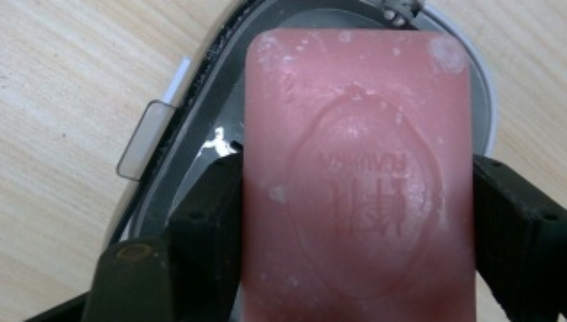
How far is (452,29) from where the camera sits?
5.81 inches

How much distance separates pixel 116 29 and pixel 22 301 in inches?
4.68

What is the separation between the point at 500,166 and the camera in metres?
0.086

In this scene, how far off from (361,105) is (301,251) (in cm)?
3.2

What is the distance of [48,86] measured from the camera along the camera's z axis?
149 millimetres

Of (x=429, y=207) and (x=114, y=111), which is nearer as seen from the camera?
(x=429, y=207)

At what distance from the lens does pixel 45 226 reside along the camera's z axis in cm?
16.3

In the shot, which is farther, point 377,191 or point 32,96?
point 32,96

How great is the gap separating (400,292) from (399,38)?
2.05 inches

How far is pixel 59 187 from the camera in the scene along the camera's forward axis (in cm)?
15.9

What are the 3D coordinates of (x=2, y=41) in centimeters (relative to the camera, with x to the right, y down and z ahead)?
(-9.8, -4.2, 14.5)

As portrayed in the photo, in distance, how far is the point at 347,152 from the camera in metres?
0.076

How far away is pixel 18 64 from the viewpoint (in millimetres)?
147

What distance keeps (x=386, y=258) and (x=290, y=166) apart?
0.027m

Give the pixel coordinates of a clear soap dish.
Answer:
[164, 137]

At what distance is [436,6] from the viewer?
0.147 m

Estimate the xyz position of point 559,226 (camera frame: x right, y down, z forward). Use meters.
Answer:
(0.048, 0.011, 0.063)

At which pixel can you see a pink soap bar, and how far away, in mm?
(358, 191), 76 mm

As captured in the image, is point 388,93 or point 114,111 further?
point 114,111
